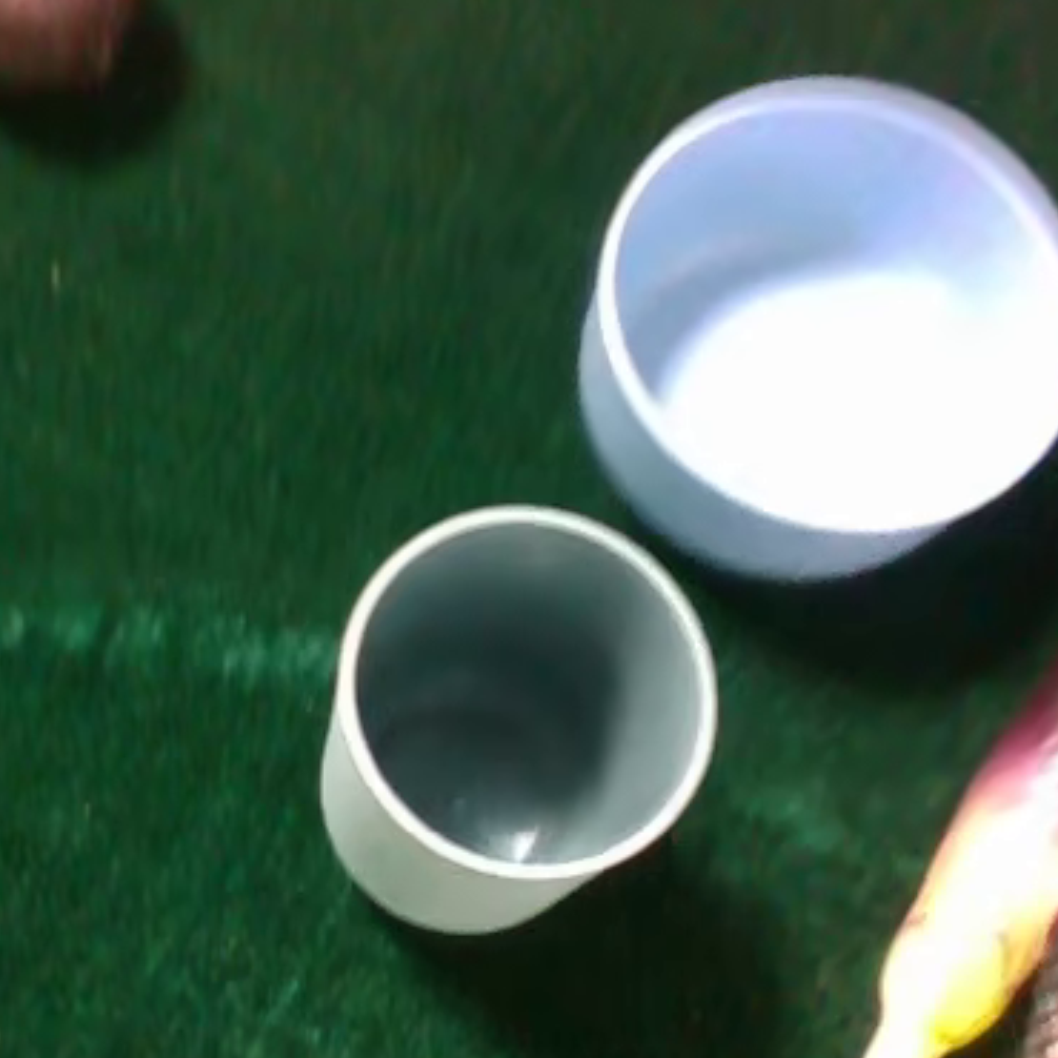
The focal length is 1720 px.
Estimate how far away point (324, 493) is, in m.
0.446
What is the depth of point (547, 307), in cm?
46.6
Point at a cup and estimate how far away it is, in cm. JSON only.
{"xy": [524, 704], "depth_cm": 41.4}
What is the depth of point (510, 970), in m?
0.408
